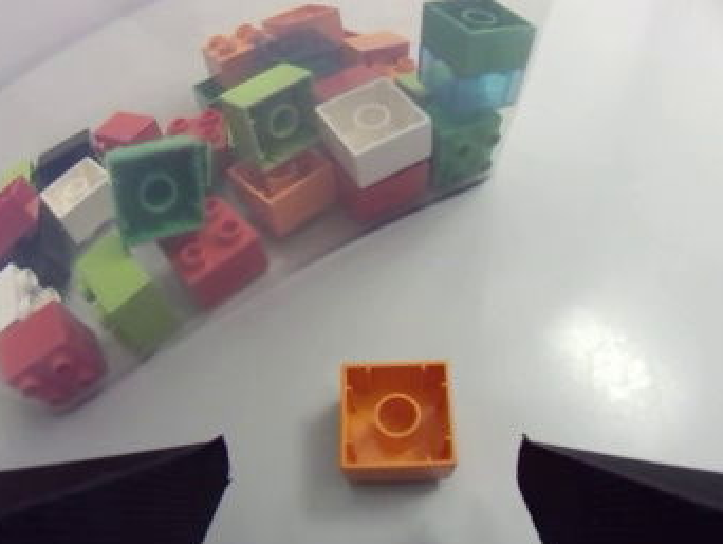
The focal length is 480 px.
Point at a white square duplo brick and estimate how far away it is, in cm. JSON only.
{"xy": [375, 123], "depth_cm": 14.2}
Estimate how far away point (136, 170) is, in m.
0.104
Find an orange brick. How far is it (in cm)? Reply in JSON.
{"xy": [398, 441], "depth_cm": 13.1}
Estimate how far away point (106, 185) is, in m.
0.102
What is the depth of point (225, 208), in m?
0.135
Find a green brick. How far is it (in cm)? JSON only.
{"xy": [267, 106], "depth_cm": 11.3}
